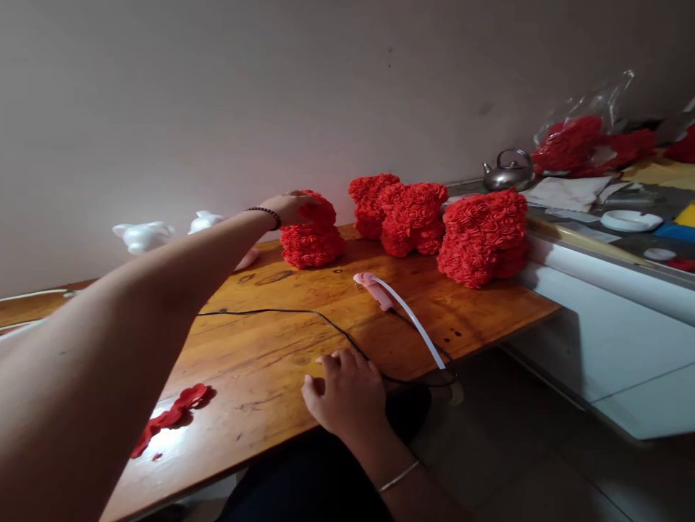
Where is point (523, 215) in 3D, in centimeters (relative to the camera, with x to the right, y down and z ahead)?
(31.4, -10.9, 38.2)

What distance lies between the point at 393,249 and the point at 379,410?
436mm

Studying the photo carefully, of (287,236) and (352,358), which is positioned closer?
(352,358)

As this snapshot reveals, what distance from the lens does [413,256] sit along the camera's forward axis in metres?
0.613

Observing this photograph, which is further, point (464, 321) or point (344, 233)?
point (344, 233)

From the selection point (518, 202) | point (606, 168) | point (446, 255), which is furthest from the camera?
point (606, 168)

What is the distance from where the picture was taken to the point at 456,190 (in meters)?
0.783

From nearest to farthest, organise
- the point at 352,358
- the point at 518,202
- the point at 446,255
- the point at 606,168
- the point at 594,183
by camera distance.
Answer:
the point at 352,358
the point at 518,202
the point at 446,255
the point at 594,183
the point at 606,168

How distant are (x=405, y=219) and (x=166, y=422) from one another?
596 millimetres

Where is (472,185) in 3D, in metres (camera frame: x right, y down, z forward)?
(0.460, -0.369, 0.806)

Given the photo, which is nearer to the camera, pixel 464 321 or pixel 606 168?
pixel 464 321

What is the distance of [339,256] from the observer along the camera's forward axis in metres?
0.653

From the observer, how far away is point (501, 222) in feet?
1.226

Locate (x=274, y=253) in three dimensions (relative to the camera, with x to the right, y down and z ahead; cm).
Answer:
(-22.1, -2.9, 72.7)

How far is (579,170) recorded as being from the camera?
727mm

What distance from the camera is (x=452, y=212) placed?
1.310 feet

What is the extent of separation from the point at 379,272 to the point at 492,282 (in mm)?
262

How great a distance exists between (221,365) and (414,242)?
521mm

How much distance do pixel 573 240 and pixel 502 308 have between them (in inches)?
8.56

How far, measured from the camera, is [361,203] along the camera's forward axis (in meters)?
0.657

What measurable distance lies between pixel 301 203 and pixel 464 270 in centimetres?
36.6

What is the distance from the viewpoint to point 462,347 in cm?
35.7

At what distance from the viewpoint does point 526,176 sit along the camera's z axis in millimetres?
640
